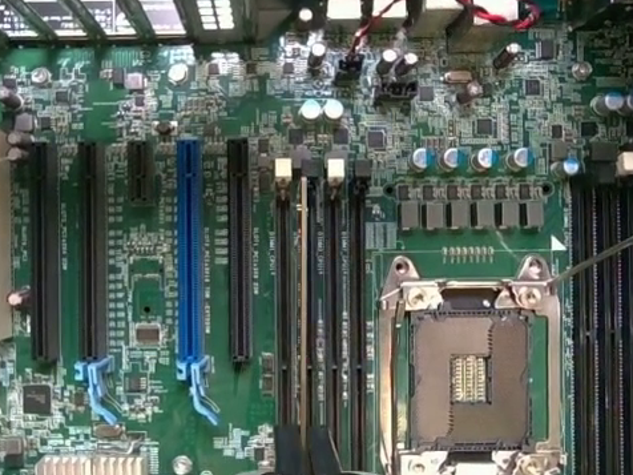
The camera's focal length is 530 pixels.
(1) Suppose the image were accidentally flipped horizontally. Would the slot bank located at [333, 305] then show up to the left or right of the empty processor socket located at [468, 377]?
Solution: Right
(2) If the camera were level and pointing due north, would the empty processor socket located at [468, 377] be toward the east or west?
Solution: East
